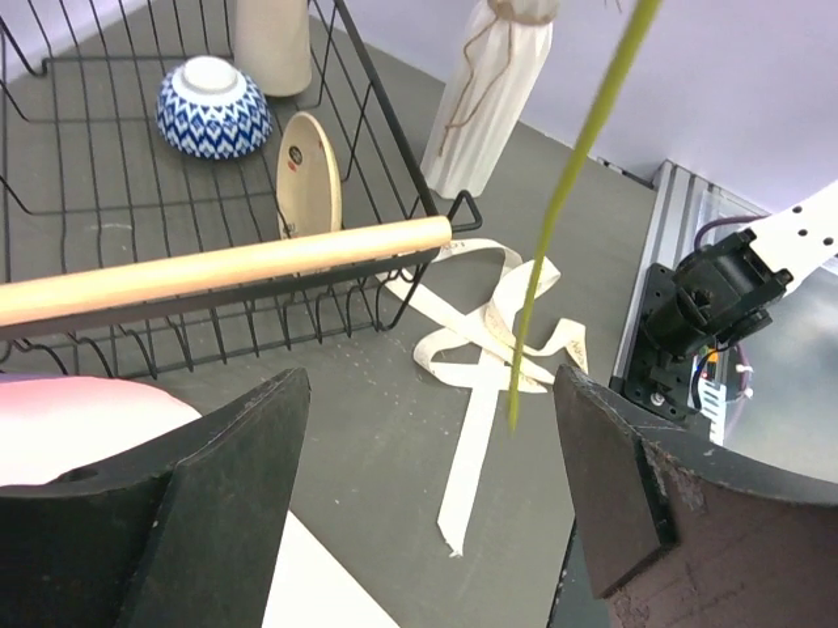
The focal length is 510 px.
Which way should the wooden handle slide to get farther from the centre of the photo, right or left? left
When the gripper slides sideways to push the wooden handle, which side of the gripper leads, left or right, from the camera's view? left
